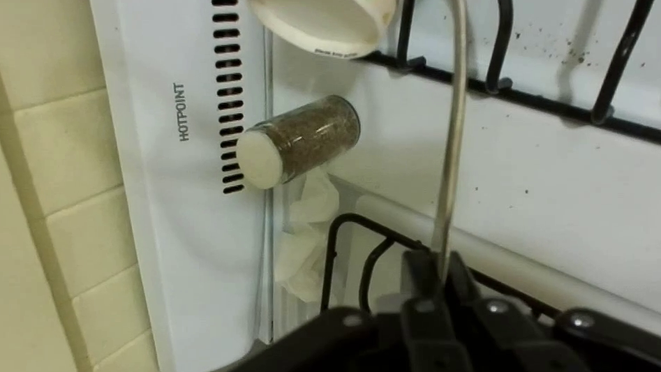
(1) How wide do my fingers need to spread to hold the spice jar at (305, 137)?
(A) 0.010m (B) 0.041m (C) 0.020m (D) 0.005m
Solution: (B) 0.041m
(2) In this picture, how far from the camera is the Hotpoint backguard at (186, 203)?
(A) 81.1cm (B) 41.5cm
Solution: (B) 41.5cm
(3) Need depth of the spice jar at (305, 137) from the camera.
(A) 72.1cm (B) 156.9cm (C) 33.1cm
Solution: (C) 33.1cm
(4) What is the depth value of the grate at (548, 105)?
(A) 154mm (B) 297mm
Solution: (B) 297mm
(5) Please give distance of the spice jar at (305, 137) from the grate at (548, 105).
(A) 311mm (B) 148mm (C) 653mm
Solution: (B) 148mm
